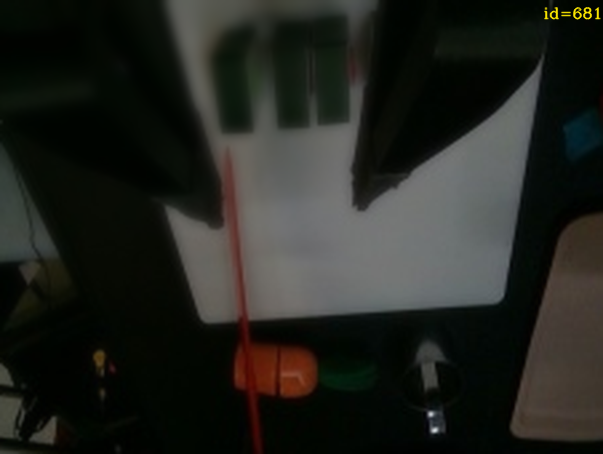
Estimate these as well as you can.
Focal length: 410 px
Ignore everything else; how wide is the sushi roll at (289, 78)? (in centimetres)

1.7 centimeters

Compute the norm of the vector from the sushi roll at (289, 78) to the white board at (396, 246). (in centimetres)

13.4 centimeters

